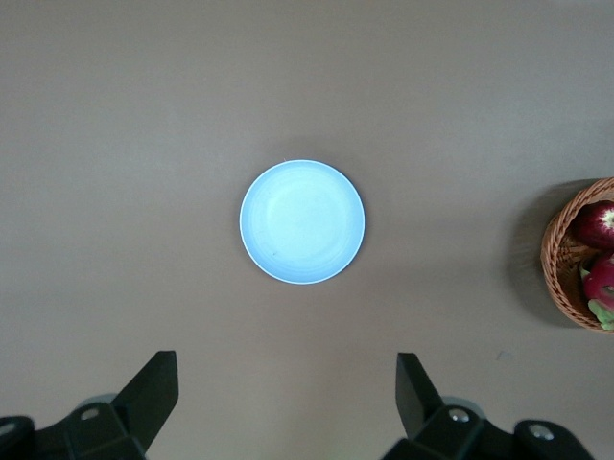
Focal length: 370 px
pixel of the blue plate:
(x=302, y=222)
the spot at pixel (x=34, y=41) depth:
58.6 cm.
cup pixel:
Not in the image.
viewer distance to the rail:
Not in the image.
